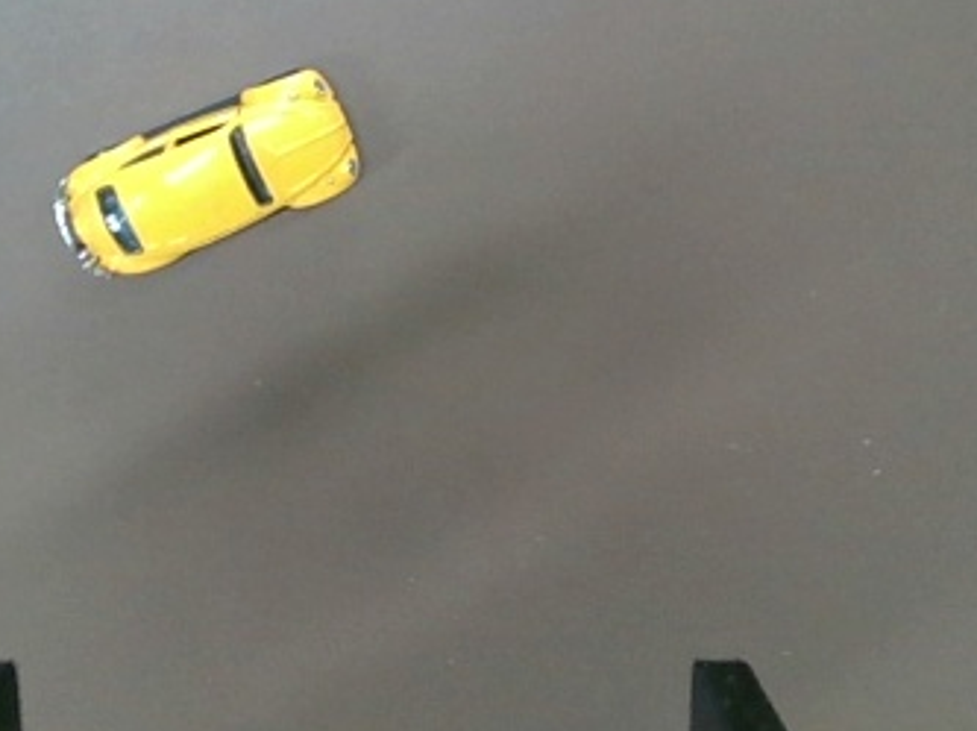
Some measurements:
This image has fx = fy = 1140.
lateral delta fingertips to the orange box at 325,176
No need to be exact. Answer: I don't see an orange box.
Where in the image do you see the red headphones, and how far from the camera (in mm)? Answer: I don't see the red headphones anywhere in the frame.
